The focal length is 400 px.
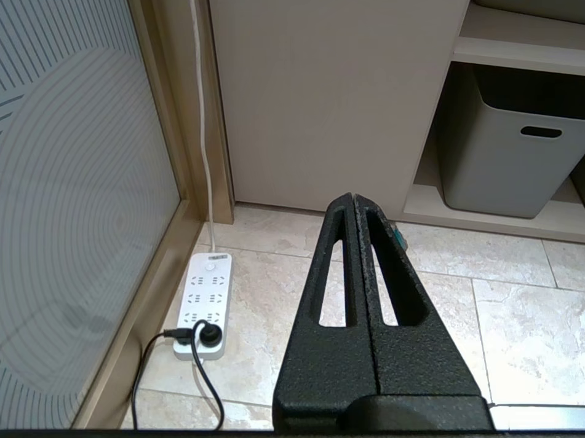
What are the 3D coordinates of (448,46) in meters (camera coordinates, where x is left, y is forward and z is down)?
(-0.252, 0.635, -0.281)

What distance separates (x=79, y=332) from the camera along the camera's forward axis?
55.3cm

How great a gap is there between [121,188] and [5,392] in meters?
0.293

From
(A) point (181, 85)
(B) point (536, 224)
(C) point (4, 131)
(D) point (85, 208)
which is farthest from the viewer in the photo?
(B) point (536, 224)

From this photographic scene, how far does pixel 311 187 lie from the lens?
0.908m

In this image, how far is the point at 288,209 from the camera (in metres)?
0.987

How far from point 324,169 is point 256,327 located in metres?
0.355

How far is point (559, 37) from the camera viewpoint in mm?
707

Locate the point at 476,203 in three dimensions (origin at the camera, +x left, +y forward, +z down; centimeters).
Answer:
(-43.1, 91.6, -3.8)

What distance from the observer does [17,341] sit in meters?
0.447

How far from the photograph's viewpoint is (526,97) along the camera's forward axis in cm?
95.6

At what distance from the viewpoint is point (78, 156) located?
0.509m

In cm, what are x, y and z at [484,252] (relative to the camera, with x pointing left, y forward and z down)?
(-45.0, 91.3, 7.8)

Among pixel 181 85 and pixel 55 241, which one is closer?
pixel 55 241

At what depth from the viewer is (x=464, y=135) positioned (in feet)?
2.729

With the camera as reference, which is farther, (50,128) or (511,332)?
(511,332)

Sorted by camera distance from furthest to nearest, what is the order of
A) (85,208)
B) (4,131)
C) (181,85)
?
(181,85)
(85,208)
(4,131)

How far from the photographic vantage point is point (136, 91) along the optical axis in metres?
0.626

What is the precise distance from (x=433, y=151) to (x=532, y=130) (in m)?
0.340

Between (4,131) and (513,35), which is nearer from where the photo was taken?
(4,131)

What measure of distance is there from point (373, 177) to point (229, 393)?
0.510m

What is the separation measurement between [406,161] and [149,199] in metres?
0.500

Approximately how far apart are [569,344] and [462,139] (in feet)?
1.557
